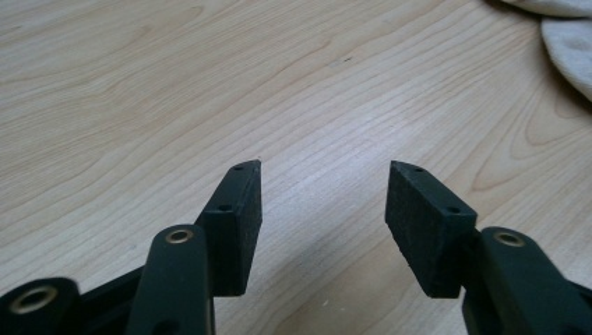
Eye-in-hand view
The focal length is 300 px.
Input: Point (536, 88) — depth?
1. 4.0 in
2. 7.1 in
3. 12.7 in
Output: 2. 7.1 in
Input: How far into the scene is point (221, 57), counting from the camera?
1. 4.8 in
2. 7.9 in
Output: 2. 7.9 in
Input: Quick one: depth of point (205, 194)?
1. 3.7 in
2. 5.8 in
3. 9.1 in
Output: 2. 5.8 in
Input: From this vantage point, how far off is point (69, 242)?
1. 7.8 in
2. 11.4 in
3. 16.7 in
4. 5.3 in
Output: 4. 5.3 in
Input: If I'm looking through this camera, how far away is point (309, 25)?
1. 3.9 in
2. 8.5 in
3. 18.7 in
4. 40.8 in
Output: 2. 8.5 in
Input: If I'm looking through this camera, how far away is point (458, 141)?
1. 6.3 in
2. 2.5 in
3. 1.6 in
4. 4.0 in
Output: 1. 6.3 in
